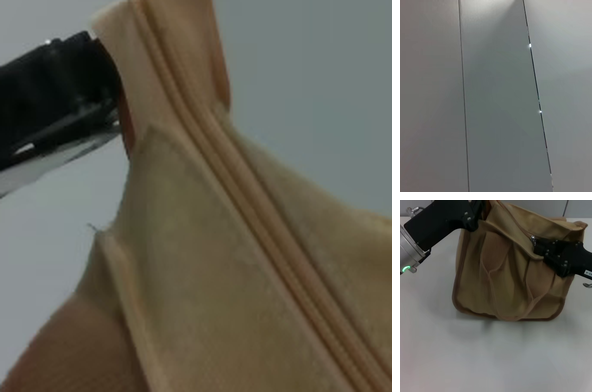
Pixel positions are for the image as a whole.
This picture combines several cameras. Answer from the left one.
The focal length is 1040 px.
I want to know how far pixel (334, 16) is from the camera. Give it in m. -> 0.671 m
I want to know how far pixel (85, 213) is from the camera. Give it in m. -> 0.858 m
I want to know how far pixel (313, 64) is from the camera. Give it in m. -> 0.701 m
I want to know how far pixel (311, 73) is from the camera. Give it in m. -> 0.705 m
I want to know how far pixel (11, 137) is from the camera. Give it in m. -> 0.252 m
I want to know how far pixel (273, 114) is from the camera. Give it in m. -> 0.756 m
